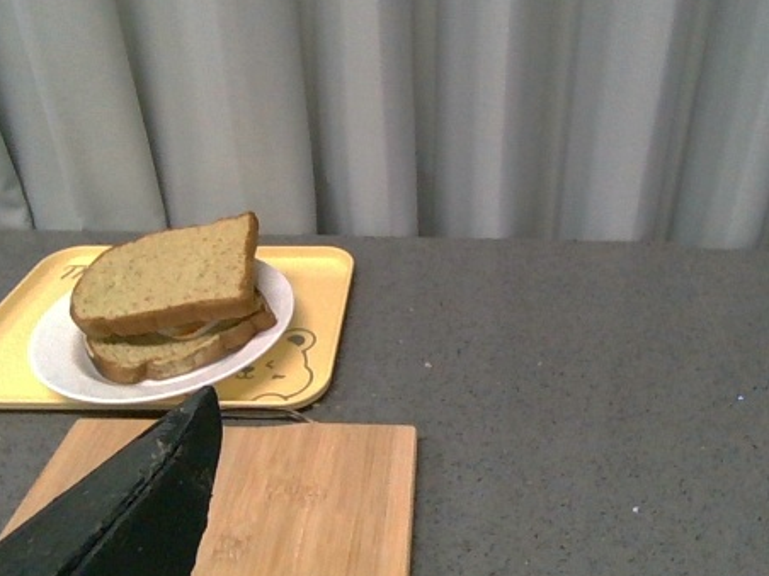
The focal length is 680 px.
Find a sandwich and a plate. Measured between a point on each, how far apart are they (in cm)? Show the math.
Sandwich: at (165, 303), depth ≈ 48.9 cm
Plate: at (60, 362), depth ≈ 50.5 cm
Offset across the image ≈ 9.8 cm
Depth offset = 50.5 - 48.9 = 1.6 cm
Straight-line distance = √(offset across the image² + depth offset²) = √(9.8² + 1.6²) = 9.9 cm
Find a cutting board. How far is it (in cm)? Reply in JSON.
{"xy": [301, 568], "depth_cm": 37.0}
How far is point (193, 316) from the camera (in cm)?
49.0
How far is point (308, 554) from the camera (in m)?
0.378
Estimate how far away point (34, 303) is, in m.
0.617
